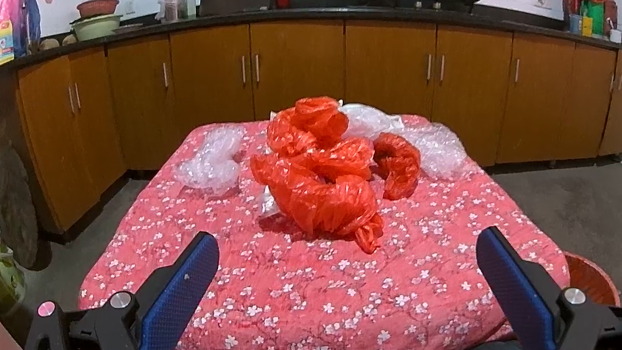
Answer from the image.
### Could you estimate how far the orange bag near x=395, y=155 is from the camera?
42.9 centimetres

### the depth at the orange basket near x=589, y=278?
50.2 centimetres

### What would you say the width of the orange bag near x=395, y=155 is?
6.1 centimetres

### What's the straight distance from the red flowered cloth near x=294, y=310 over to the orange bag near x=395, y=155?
25.6 centimetres

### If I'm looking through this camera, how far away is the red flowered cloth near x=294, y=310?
23.7 centimetres

